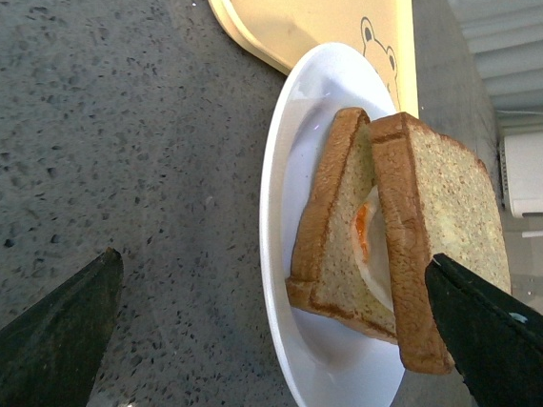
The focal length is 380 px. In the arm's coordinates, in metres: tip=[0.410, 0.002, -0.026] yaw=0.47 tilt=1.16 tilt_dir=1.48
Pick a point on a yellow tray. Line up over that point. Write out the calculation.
Yellow tray: at (283, 2)
Spot straight below the gripper: (157, 274)
Offset right in the image ~ 0.052 m
Offset up in the image ~ 0.151 m
Image right, in the arm's axes = (cos(yaw), sin(yaw)) = (cos(0.47), sin(0.47)) = (0.892, 0.453)
Image up, in the arm's axes = (-sin(yaw), cos(yaw)) = (-0.453, 0.892)
Move = offset right * image right + offset up * image up = 0.052 * (0.892, 0.453) + 0.151 * (-0.453, 0.892) = (-0.022, 0.158) m
Goal = tip + move = (0.410, 0.002) + (-0.022, 0.158) = (0.388, 0.160) m
Distance to move = sqrt((-0.022)**2 + 0.158**2) = 0.160 m
Lined up before the move (within 0.02 m)? 0.160 >= 0.02, so no
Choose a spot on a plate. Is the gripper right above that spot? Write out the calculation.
Plate: at (334, 366)
Spot straight below the gripper: (157, 274)
Offset right in the image ~ 0.108 m
Offset up in the image ~ -0.034 m
Image right, in the arm's axes = (cos(yaw), sin(yaw)) = (cos(0.47), sin(0.47)) = (0.892, 0.453)
Image up, in the arm's axes = (-sin(yaw), cos(yaw)) = (-0.453, 0.892)
Move = offset right * image right + offset up * image up = 0.108 * (0.892, 0.453) + (-0.034) * (-0.453, 0.892) = (0.112, 0.019) m
Goal = tip + move = (0.410, 0.002) + (0.112, 0.019) = (0.522, 0.021) m
Distance to move = sqrt(0.112**2 + 0.019**2) = 0.114 m
Lined up (within 0.02 m)? 0.114 >= 0.02, so no
